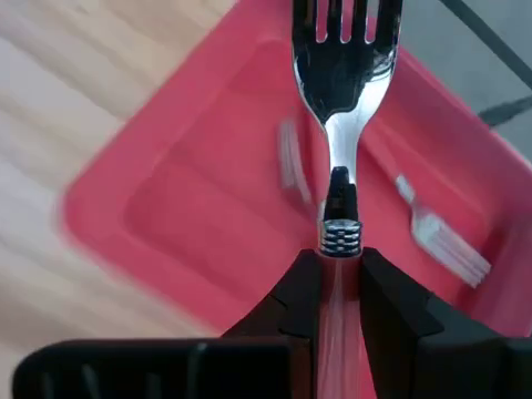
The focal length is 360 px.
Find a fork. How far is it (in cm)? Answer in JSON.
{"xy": [345, 70], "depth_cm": 10.9}
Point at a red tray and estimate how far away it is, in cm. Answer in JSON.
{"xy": [180, 210], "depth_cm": 22.9}
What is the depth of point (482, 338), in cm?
5.8
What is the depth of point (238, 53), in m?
0.240
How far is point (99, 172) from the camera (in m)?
0.216
